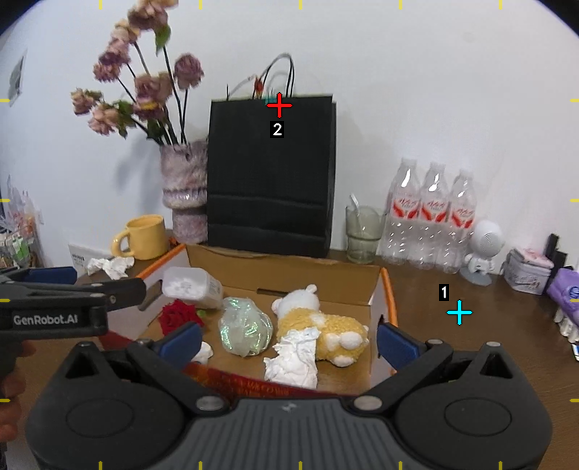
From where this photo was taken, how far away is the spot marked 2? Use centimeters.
43.8
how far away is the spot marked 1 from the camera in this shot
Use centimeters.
39.8
